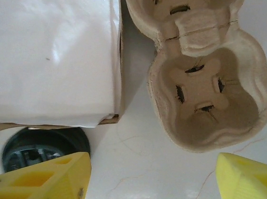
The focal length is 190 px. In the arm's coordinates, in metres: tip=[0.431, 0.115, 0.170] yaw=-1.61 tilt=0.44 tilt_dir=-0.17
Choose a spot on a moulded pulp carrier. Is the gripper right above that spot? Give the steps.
Moulded pulp carrier: pixel (209, 95)
Going straight down, the gripper lands at: (145, 117)
Offset right in the image ≈ 0.068 m
Offset up in the image ≈ 0.031 m
Image right, in the arm's axes = (cos(yaw), sin(yaw)) = (cos(-1.61), sin(-1.61)) = (-0.039, -0.999)
Image up, in the arm's axes = (-sin(yaw), cos(yaw)) = (0.999, -0.039)
Move = offset right * image right + offset up * image up = 0.068 * (-0.039, -0.999) + 0.031 * (0.999, -0.039) = (0.028, -0.069) m
Target = tip + move = (0.431, 0.115) + (0.028, -0.069) = (0.459, 0.046) m
Length of the move = sqrt(0.028^2 + (-0.069)^2) = 0.074 m
Lined up (within 0.02 m)? 0.074 >= 0.02, so no
